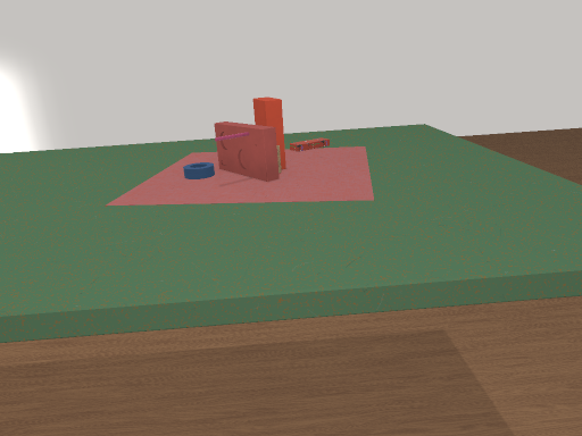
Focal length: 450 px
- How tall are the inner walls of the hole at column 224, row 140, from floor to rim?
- 5 mm
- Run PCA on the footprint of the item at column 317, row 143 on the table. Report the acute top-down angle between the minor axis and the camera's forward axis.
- 33°
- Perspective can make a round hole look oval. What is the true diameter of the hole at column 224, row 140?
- 34 mm
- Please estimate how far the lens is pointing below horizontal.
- 19°
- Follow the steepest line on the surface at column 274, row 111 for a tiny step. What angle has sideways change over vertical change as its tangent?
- 0°
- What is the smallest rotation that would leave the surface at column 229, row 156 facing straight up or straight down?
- 89°
